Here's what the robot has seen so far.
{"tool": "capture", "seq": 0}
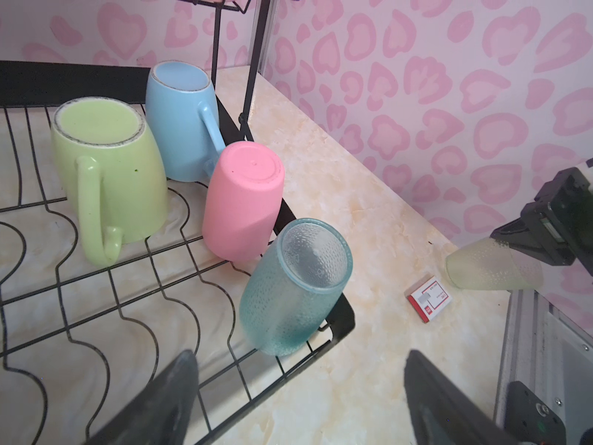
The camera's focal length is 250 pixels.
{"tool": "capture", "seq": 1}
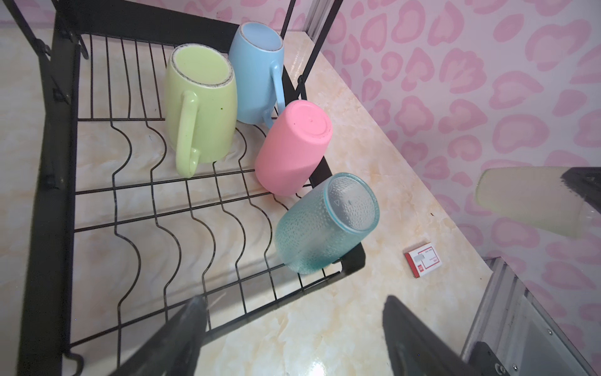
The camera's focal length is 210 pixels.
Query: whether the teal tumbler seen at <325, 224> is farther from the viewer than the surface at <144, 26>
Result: no
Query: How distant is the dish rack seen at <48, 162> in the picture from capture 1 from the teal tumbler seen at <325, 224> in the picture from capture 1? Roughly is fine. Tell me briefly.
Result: My estimate is 24 cm.
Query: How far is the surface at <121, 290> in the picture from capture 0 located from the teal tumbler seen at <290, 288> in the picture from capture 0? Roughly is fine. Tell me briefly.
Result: It comes to 17 cm.
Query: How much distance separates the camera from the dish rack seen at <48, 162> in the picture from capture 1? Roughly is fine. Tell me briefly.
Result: Roughly 17 cm.
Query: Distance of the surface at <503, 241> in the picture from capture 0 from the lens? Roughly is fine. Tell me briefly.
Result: I'd estimate 32 cm.
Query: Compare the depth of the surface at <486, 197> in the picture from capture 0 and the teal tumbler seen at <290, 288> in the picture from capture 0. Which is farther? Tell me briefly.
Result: My answer is the surface at <486, 197> in the picture from capture 0.
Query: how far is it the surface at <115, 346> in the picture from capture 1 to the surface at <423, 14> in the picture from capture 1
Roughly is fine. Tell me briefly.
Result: They're about 68 cm apart.
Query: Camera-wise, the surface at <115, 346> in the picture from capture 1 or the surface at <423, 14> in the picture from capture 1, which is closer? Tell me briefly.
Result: It's the surface at <115, 346> in the picture from capture 1.
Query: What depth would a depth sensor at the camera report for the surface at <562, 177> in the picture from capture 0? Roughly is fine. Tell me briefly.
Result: Looks like 26 cm.
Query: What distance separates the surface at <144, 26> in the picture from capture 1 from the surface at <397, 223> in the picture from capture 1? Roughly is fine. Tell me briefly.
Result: Looks like 52 cm.
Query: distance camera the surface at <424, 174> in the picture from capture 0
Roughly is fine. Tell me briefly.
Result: Close to 52 cm.
